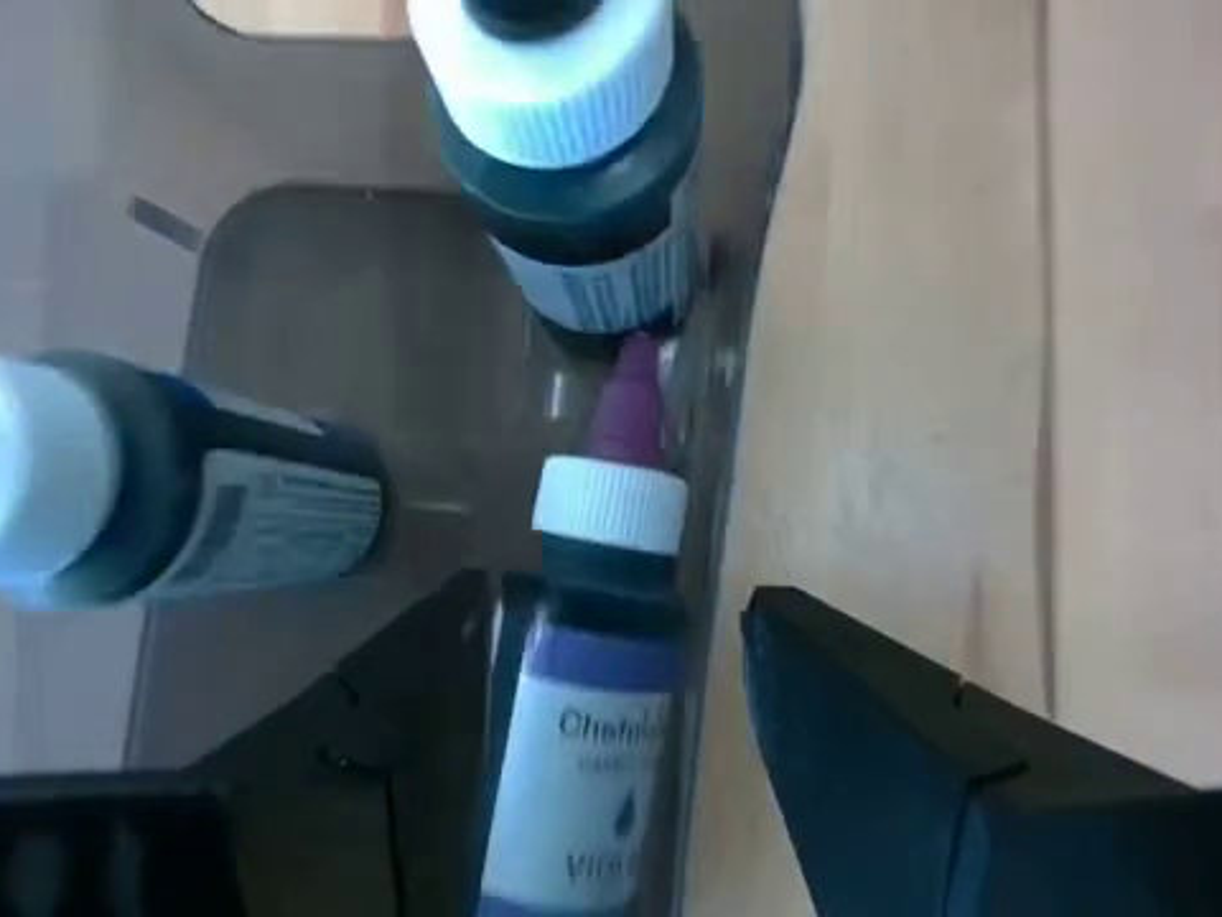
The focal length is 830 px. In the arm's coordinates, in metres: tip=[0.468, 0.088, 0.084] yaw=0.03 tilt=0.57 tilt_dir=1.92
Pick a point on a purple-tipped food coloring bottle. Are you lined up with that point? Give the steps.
Purple-tipped food coloring bottle: at (604, 666)
Spot straight below the gripper: (640, 613)
Gap right in the picture ≈ -0.006 m
Gap up in the picture ≈ -0.008 m
Picture right, in the arm's axes = (cos(yaw), sin(yaw)) = (cos(0.03), sin(0.03)) = (1.000, 0.030)
Picture up, in the arm's axes = (-sin(yaw), cos(yaw)) = (-0.030, 1.000)
Move = gap right × picture right + gap up × picture up = -0.006 × (1.000, 0.030) + (-0.008) × (-0.030, 1.000) = (-0.006, -0.008) m
Target = tip + move = (0.468, 0.088) + (-0.006, -0.008) = (0.462, 0.080) m
Distance to move = √((-0.006)² + (-0.008)²) = 0.010 m
Lined up (within 0.02 m)? 0.010 < 0.02, so yes
